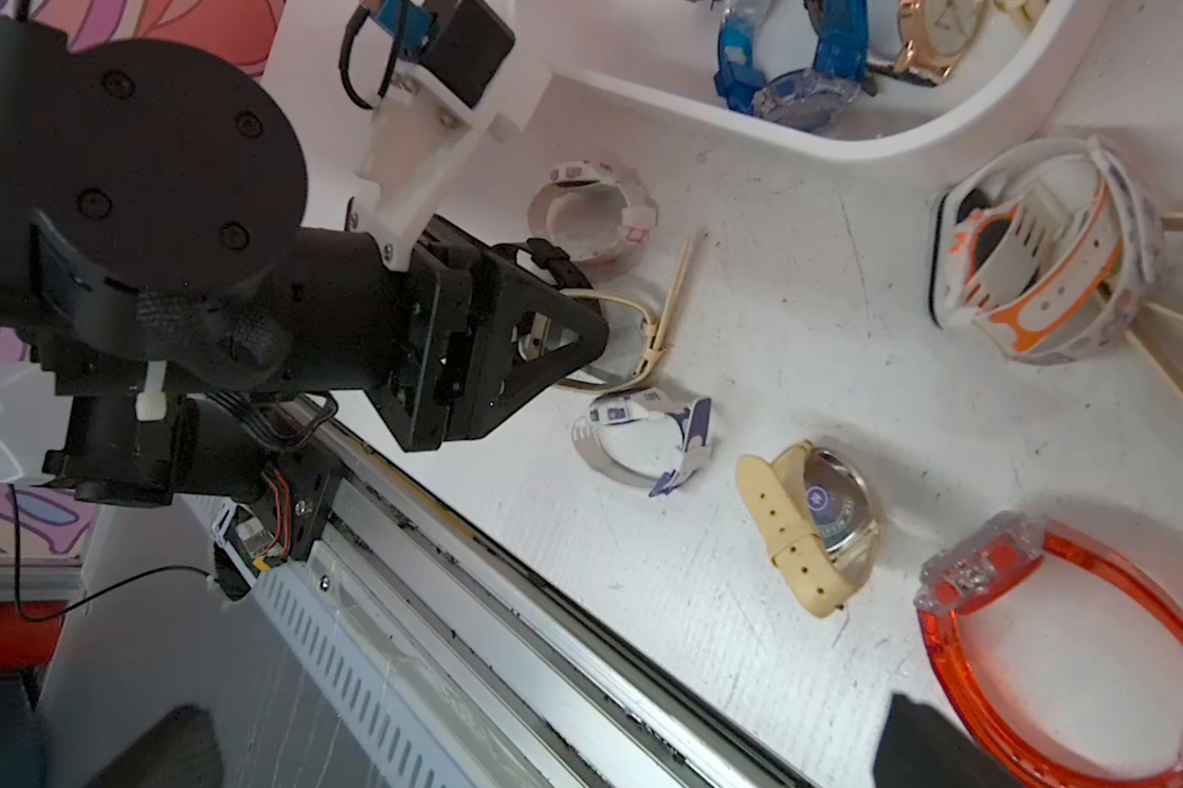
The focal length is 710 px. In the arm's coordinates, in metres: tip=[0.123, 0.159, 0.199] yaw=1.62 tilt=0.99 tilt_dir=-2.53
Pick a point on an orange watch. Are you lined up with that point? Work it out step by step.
Orange watch: at (996, 559)
Spot straight below the gripper: (921, 663)
Offset right in the image ≈ 0.027 m
Offset up in the image ≈ 0.028 m
Image right, in the arm's axes = (cos(yaw), sin(yaw)) = (cos(1.62), sin(1.62)) = (-0.049, 0.999)
Image up, in the arm's axes = (-sin(yaw), cos(yaw)) = (-0.999, -0.049)
Move = offset right * image right + offset up * image up = 0.027 * (-0.049, 0.999) + 0.028 * (-0.999, -0.049) = (-0.029, 0.026) m
New position = tip + move = (0.123, 0.159) + (-0.029, 0.026) = (0.094, 0.185) m
Distance to move = sqrt((-0.029)^2 + 0.026^2) = 0.039 m
Lined up (within 0.02 m)? 0.039 >= 0.02, so no
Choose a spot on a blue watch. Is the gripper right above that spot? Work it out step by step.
Blue watch: at (798, 99)
Spot straight below the gripper: (921, 663)
Offset right in the image ≈ -0.014 m
Offset up in the image ≈ 0.191 m
Image right, in the arm's axes = (cos(yaw), sin(yaw)) = (cos(1.62), sin(1.62)) = (-0.049, 0.999)
Image up, in the arm's axes = (-sin(yaw), cos(yaw)) = (-0.999, -0.049)
Move = offset right * image right + offset up * image up = -0.014 * (-0.049, 0.999) + 0.191 * (-0.999, -0.049) = (-0.190, -0.023) m
New position = tip + move = (0.123, 0.159) + (-0.190, -0.023) = (-0.067, 0.136) m
Distance to move = sqrt((-0.190)^2 + (-0.023)^2) = 0.191 m
Lined up (within 0.02 m)? 0.191 >= 0.02, so no
